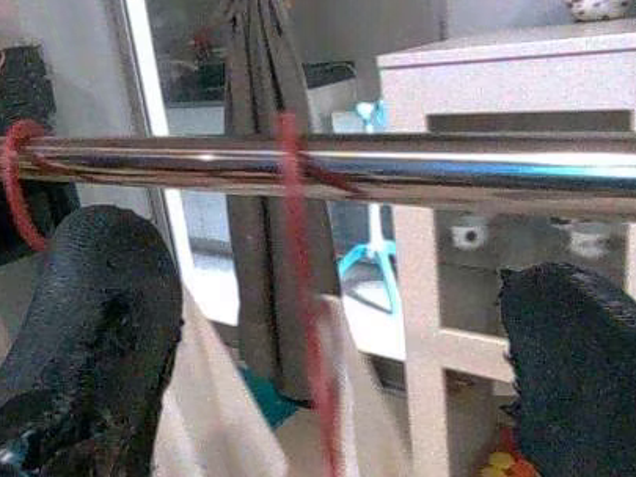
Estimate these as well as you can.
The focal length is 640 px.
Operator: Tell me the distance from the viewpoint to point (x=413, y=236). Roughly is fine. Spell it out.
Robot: ninety-one centimetres
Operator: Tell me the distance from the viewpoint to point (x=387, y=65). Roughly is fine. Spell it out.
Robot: eighty-one centimetres
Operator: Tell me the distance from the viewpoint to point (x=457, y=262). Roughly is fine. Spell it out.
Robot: ninety-two centimetres
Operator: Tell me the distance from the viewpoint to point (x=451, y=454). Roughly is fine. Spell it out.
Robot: one hundred two centimetres
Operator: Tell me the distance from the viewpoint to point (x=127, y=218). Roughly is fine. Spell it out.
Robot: nine centimetres
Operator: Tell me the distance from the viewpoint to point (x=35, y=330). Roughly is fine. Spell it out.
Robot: seven centimetres
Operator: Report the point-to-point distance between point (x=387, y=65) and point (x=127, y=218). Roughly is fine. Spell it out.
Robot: seventy-six centimetres
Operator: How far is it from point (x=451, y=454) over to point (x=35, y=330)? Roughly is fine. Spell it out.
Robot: one hundred four centimetres
